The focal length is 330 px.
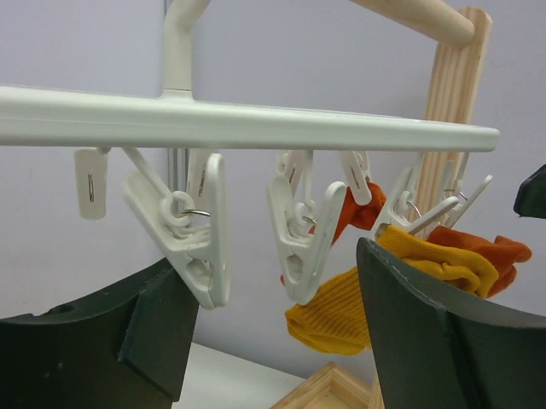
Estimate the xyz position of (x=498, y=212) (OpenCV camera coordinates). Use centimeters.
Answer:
(29.8, 1.0, 44.5)

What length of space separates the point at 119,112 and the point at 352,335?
169 mm

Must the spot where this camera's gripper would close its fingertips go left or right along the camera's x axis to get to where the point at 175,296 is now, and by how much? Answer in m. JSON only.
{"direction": "left", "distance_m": 0.035}

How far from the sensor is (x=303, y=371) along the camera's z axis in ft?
2.060

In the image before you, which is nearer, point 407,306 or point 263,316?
point 407,306

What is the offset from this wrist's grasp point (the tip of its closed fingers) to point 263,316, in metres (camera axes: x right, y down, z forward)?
(-0.028, 0.194, 0.487)

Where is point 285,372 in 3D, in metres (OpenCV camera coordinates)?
(0.015, 0.320, 0.633)

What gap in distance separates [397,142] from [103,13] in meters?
0.500

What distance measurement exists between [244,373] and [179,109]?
2.044 ft

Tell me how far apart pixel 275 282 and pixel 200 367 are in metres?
0.215

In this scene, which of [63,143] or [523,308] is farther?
[523,308]

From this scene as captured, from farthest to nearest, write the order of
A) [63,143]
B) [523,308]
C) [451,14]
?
[523,308] > [451,14] > [63,143]

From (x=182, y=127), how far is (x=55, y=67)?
431 millimetres

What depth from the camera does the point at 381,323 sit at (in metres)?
0.113

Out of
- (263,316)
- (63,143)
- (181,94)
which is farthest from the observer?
(263,316)

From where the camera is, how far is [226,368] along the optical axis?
0.623m

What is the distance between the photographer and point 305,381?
0.553 m

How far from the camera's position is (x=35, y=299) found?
41.2 cm

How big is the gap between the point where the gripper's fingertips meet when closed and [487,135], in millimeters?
115

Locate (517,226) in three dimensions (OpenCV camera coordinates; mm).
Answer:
(321, 28, 441)

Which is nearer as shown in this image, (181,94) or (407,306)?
(407,306)

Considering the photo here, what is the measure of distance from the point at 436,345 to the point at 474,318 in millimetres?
14

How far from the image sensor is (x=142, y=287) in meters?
0.091

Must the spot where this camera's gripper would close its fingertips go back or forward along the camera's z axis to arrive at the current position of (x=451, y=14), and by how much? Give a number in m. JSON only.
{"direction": "forward", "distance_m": 0.130}

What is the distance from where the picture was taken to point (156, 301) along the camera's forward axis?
9.4 cm

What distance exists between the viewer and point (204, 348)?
67.3 cm

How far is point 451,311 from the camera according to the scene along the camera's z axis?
0.229 feet
